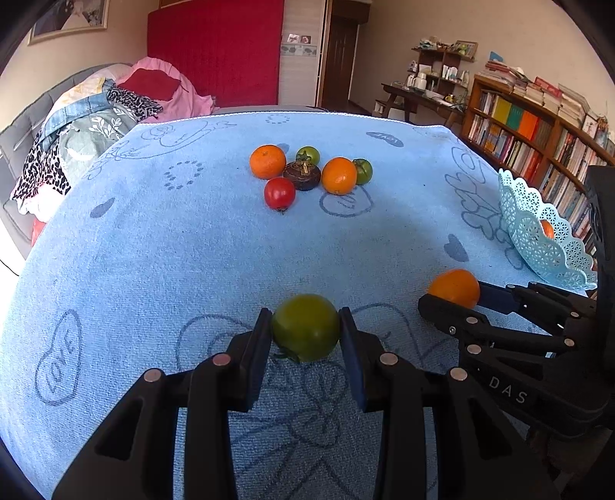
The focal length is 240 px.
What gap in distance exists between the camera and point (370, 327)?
14.8cm

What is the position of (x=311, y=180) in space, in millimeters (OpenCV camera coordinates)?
(7, -74, 233)

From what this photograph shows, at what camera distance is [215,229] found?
0.622 ft

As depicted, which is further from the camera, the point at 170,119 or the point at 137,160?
the point at 170,119

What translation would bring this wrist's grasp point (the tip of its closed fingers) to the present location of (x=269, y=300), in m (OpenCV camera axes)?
(-0.023, -0.004, 0.023)

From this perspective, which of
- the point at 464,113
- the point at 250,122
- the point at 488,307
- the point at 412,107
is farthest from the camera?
the point at 412,107

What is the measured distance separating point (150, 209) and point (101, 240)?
0.06m

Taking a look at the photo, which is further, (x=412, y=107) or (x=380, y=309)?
(x=412, y=107)

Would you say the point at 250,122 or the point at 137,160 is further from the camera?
the point at 250,122

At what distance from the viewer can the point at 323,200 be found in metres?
0.23

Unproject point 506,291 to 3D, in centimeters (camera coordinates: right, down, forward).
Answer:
(14.8, 2.8, 12.6)

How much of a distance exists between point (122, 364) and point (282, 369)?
10.4cm

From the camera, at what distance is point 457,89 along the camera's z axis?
1.54 metres

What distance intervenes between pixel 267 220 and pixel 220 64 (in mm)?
3122

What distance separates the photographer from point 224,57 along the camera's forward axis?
2.02m

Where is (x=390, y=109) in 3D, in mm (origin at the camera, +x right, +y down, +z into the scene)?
(1038, -1762, 2361)

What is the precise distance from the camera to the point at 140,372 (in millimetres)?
104

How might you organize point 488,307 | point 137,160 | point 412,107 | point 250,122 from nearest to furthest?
1. point 488,307
2. point 137,160
3. point 250,122
4. point 412,107

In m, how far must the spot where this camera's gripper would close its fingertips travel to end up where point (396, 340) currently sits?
0.07

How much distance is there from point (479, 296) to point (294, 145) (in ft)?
0.96

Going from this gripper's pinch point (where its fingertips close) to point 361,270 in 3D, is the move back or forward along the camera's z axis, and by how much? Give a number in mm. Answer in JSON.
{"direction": "forward", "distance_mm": 48}

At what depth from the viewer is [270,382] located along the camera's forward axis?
4.67 inches

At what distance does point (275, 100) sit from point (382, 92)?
72.66 inches

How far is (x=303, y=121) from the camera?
1.355 ft

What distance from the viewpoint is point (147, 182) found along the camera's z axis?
0.23 meters

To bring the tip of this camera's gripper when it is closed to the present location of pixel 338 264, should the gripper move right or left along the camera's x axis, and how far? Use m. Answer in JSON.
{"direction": "right", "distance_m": 0.026}

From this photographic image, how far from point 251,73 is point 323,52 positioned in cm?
113.1
